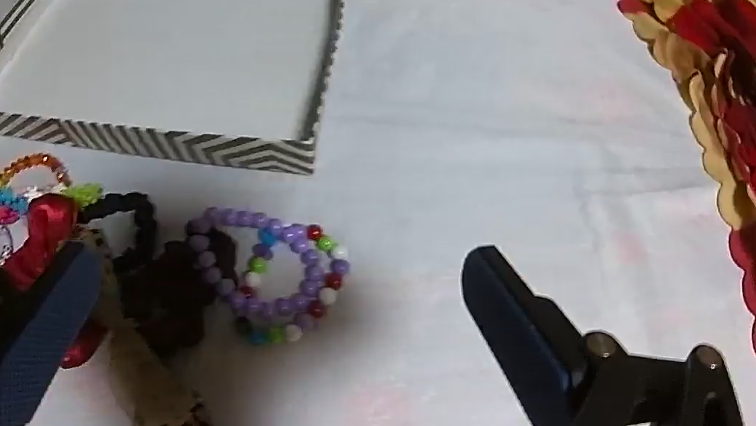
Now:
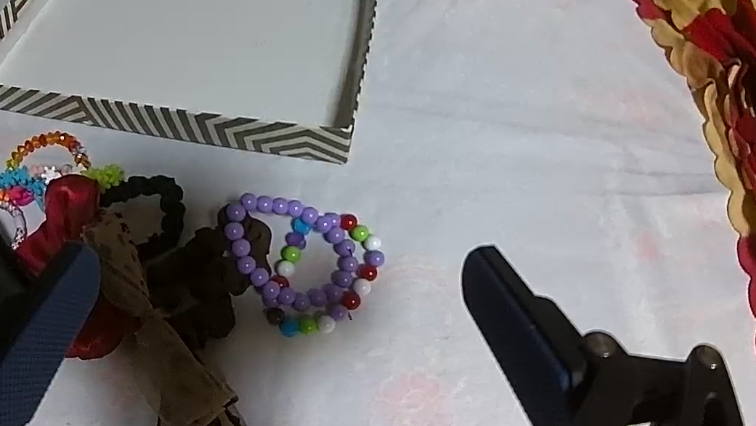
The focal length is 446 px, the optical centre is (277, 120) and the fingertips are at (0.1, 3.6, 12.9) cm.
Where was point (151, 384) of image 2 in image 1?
[125, 392]
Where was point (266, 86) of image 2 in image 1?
[235, 102]
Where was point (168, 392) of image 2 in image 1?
[141, 399]
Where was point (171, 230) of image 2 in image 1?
[144, 244]
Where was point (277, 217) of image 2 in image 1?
[243, 229]
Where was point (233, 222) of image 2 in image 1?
[198, 235]
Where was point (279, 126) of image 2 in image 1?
[243, 140]
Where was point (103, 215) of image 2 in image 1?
[80, 231]
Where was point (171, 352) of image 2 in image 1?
[141, 361]
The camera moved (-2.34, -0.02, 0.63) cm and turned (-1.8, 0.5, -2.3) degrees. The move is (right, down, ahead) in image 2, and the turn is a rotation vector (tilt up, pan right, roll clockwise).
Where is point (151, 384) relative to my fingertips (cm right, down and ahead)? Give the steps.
Match in image 1: (125, 392)
Lens distortion: too large to triangulate
Estimated depth ≈ 19.1 cm
Right of the camera ≈ -6.4 cm
Down from the camera ≈ 13.4 cm
Offset = (right, down, depth) - fingertips = (-6.4, 13.4, 19.1) - (0.1, 3.6, 12.9) = (-6.5, 9.8, 6.2) cm
Would closing now pinch that exact spot? no
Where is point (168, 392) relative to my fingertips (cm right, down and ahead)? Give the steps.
Match in image 1: (141, 399)
Lens distortion: too large to triangulate
Estimated depth ≈ 17.4 cm
Right of the camera ≈ -5.0 cm
Down from the camera ≈ 12.6 cm
Offset = (right, down, depth) - fingertips = (-5.0, 12.6, 17.4) - (0.1, 3.6, 12.9) = (-5.1, 9.0, 4.5) cm
Would closing now pinch that exact spot? no
